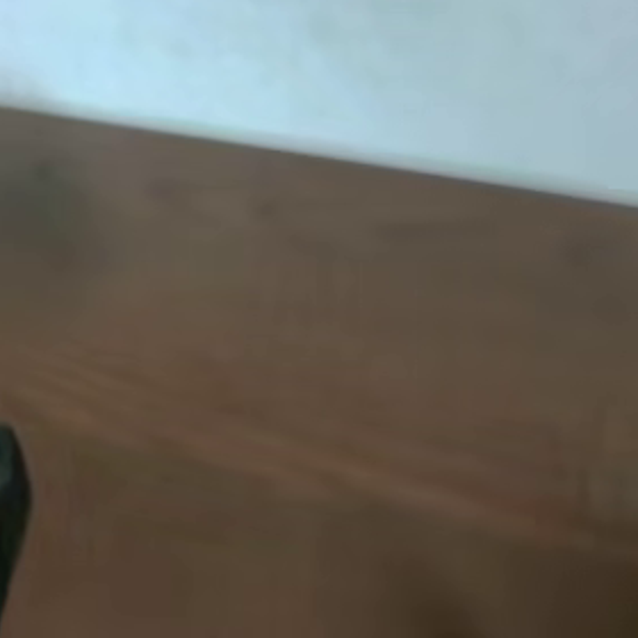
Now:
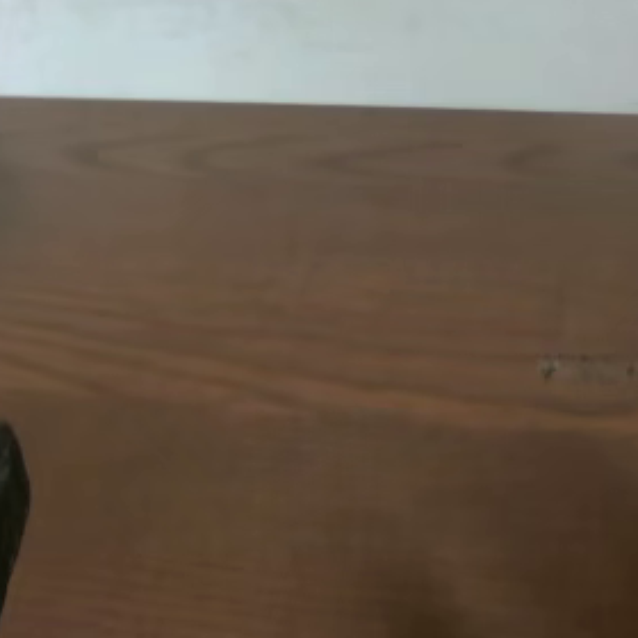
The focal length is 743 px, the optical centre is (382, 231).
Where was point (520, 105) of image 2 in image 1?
[581, 191]
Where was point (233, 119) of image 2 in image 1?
[303, 170]
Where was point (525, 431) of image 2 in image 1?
[554, 547]
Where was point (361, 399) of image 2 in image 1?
[402, 490]
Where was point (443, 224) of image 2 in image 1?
[495, 313]
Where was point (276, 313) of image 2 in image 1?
[330, 387]
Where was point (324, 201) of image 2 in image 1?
[384, 272]
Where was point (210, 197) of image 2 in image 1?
[277, 253]
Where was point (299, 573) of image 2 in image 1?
out of view
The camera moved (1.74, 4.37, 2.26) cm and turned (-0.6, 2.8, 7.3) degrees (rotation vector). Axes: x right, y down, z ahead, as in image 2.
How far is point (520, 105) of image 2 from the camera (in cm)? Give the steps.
Match in image 1: (581, 191)
Lens distortion: small
Without the rotation = (581, 191) rotated by (0.6, -2.8, -7.3) degrees = (536, 161)
Shift in y = 161 − 105 = 56 px
Pixels from centre = 161 − 231 = -70 px
Depth = (focal length × move down − pixels from centre × move ahead) ÷ shift = (743 × 4.37 − (-70) × 2.26) ÷ 56 = (3246.91 − (-158.2)) ÷ 56 = 3405.11 ÷ 56 = 60.8 cm
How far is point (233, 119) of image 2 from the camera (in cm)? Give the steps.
Match in image 1: (303, 170)
Lens distortion: small
Without the rotation = (303, 170) rotated by (0.6, -2.8, -7.3) degrees = (258, 175)
Shift in y = 175 − 119 = 56 px
Pixels from centre = 175 − 231 = -56 px
Depth = (focal length × move down − pixels from centre × move ahead) ÷ shift = (743 × 4.37 − (-56) × 2.26) ÷ 56 = (3246.91 − (-126.56)) ÷ 56 = 3373.47 ÷ 56 = 60.2 cm
